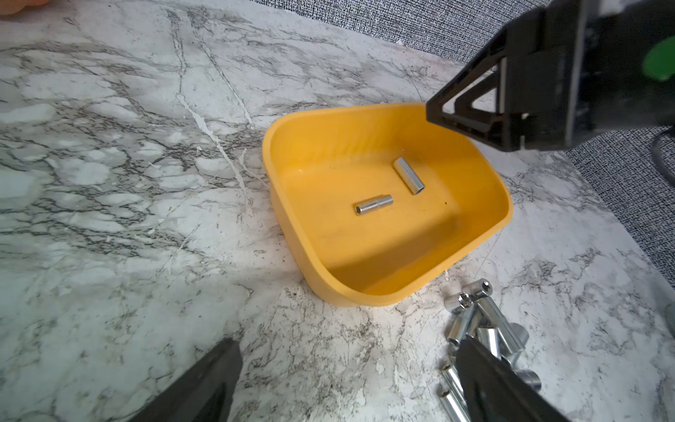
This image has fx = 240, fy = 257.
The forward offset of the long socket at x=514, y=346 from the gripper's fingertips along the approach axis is 77 mm.
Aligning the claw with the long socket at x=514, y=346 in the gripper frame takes 152 mm right and 107 mm down.
